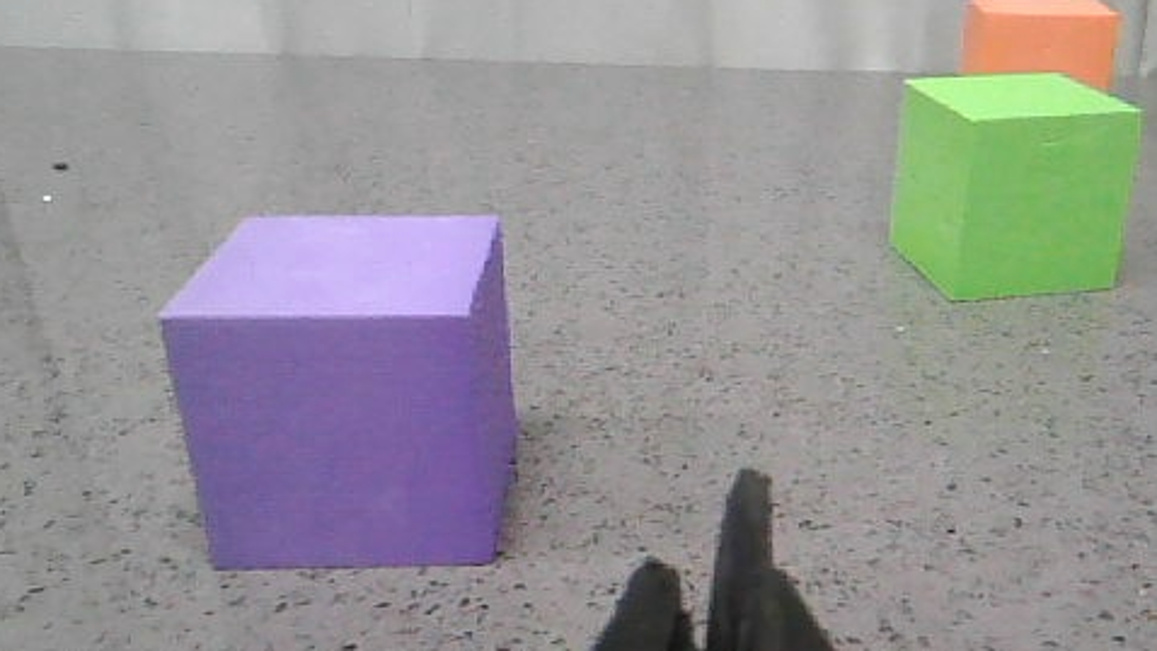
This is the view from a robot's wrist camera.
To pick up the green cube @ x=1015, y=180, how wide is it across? Roughly 0.080 metres.
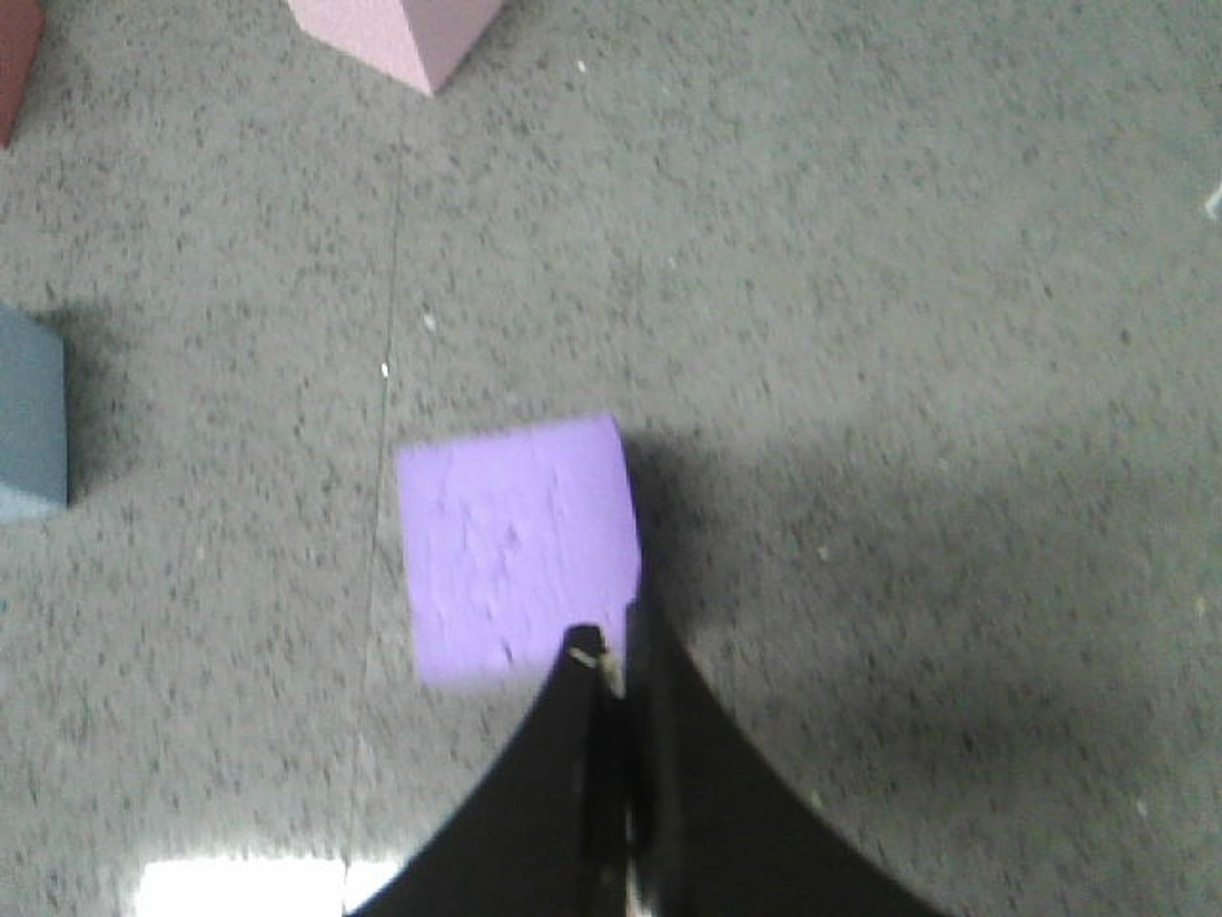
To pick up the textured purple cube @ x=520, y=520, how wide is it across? Roughly 0.057 metres.
